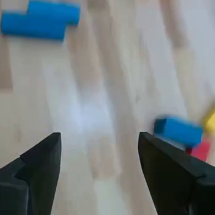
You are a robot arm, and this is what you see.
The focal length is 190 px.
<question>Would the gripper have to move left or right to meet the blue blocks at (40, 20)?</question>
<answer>left</answer>
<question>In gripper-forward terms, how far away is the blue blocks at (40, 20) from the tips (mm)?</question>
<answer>approximately 212 millimeters</answer>
